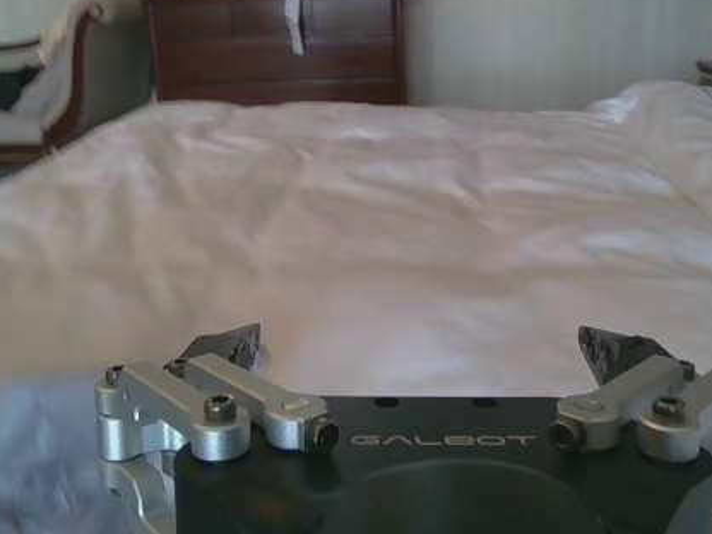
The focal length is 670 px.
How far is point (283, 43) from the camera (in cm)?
300.2
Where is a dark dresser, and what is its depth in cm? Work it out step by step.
Location: (218, 38)
Edge pixels: (153, 44), (403, 44)
Size in pixels = 403 − 153 = 250 px
Physical size ≈ 114.1 cm
Depth = focal length × physical size / size in pixels = 670 × 114.1 / 250 = 305.8 cm
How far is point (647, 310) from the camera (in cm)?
58.4
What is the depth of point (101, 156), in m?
1.200
